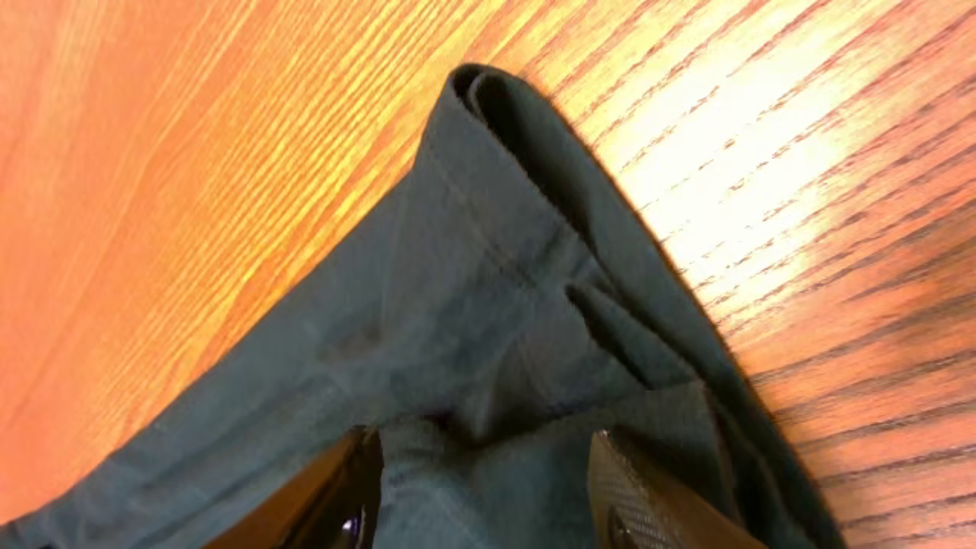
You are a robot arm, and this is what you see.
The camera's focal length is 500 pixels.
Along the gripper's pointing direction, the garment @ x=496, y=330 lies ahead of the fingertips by 52 mm.
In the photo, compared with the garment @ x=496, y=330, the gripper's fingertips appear lower.
